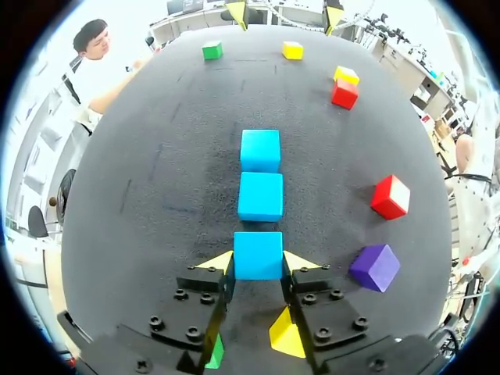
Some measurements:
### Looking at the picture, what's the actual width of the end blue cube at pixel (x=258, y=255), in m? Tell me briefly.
Measured across, the end blue cube at pixel (x=258, y=255) comes to 0.030 metres.

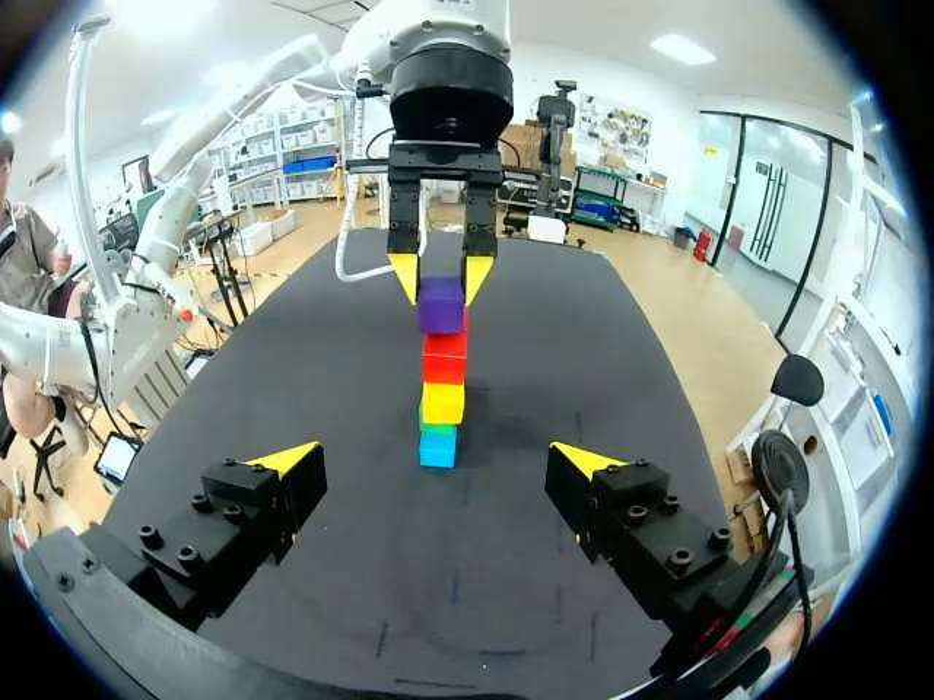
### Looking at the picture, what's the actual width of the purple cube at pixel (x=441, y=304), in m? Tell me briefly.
Measured across, the purple cube at pixel (x=441, y=304) comes to 0.030 metres.

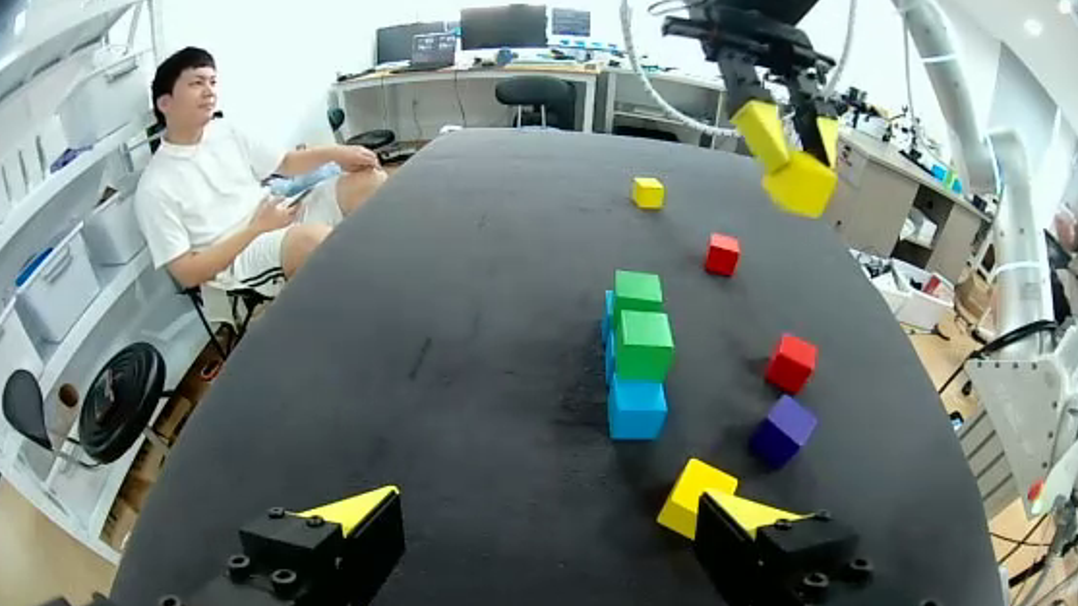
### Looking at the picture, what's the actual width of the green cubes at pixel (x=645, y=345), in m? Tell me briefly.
Measured across, the green cubes at pixel (x=645, y=345) comes to 0.032 metres.

